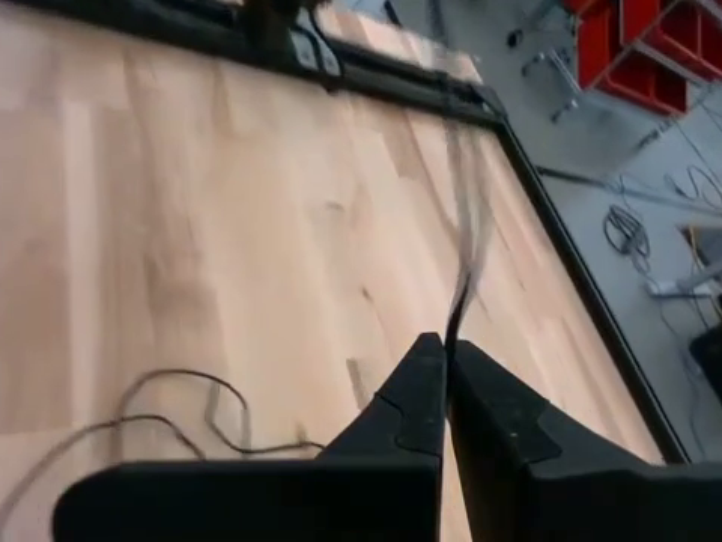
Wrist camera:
(1) Measure the straight-line distance from the point at <295, 300> to the point at <525, 193>. Measure in centimetres.
Solution: 41.2
(2) Say the depth of the point at <691, 235>. Measure in centimetres.
Solution: 301.5
(3) Need depth of the point at <473, 190> from the camera. Measure in centimetres.
Solution: 59.4
(4) Of the point at <525, 193> and the point at <561, 77>, which has the smaller depth?
Solution: point at <525, 193>
(5) Estimate the real-world distance between the point at <691, 235> and the point at <542, 92>. Measure in centimetres.
Solution: 136.0
